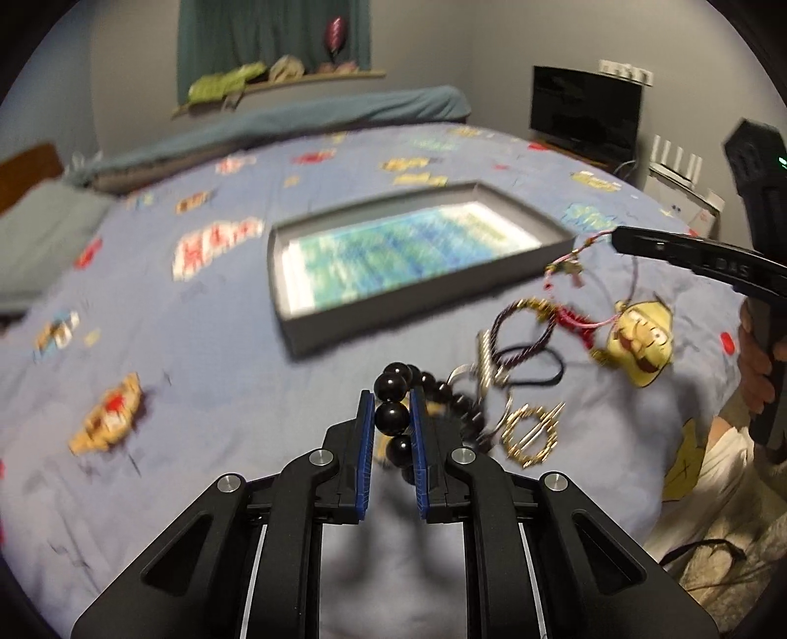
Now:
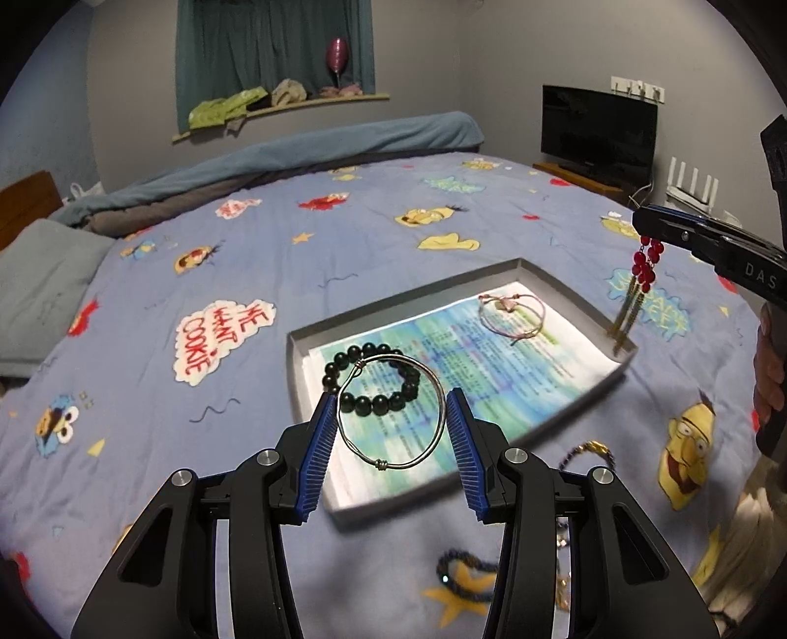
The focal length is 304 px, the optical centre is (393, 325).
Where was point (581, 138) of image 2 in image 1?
[568, 115]
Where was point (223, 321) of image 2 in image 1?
[218, 233]
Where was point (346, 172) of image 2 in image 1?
[337, 136]
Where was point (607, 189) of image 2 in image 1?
[591, 163]
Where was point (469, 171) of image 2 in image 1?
[453, 136]
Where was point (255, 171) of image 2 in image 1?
[252, 135]
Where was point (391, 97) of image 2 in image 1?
[386, 74]
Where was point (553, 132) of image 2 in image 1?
[541, 110]
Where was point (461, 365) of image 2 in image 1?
[415, 248]
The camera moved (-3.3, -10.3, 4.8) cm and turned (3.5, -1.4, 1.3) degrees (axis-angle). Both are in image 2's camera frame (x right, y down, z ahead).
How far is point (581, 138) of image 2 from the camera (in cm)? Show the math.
Same point in image 1: (568, 115)
Lens distortion: too large to triangulate
Estimated depth ≈ 113.4 cm
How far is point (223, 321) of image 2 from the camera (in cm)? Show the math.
Same point in image 1: (218, 233)
Lens distortion: too large to triangulate
Estimated depth ≈ 35.8 cm
